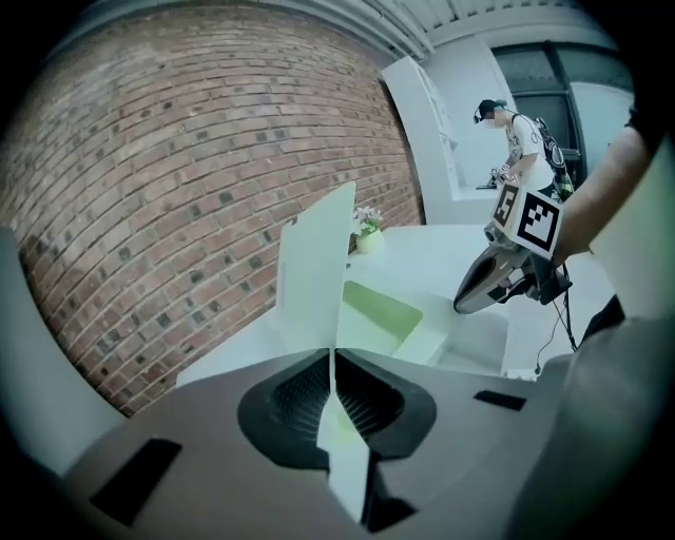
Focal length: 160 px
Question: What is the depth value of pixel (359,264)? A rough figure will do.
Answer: Its depth is about 24 inches.

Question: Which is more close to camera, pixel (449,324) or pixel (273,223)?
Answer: That's pixel (449,324).

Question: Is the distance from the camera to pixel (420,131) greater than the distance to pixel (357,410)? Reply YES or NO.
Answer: YES

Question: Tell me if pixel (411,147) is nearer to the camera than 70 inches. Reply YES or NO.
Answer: YES

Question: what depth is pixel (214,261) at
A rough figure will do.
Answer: Its depth is about 17 inches.

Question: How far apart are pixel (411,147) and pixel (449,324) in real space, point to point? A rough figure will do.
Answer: That's roughly 54 inches.

